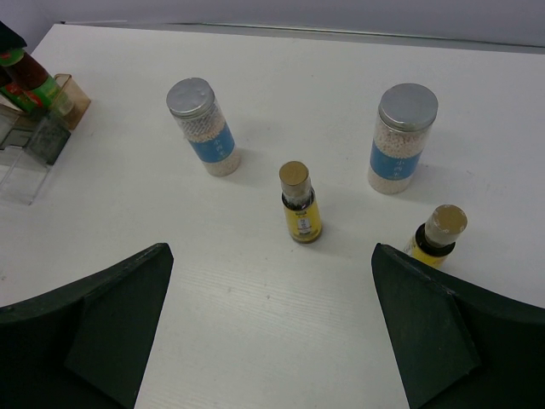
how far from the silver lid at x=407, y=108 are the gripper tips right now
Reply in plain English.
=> Distance from the claw tips to the silver lid at x=407, y=108 is estimated at 26.6 centimeters.
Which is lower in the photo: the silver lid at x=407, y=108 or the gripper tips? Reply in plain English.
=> In the photo, the gripper tips appear lower than the silver lid at x=407, y=108.
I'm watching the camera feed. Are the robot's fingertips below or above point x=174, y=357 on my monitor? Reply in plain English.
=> In the photo, the robot's fingertips are above point x=174, y=357.
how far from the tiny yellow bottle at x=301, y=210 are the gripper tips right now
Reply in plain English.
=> Distance from the claw tips to the tiny yellow bottle at x=301, y=210 is estimated at 21.7 centimeters.
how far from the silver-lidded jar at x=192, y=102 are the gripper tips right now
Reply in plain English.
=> Distance from the claw tips to the silver-lidded jar at x=192, y=102 is estimated at 29.9 centimeters.
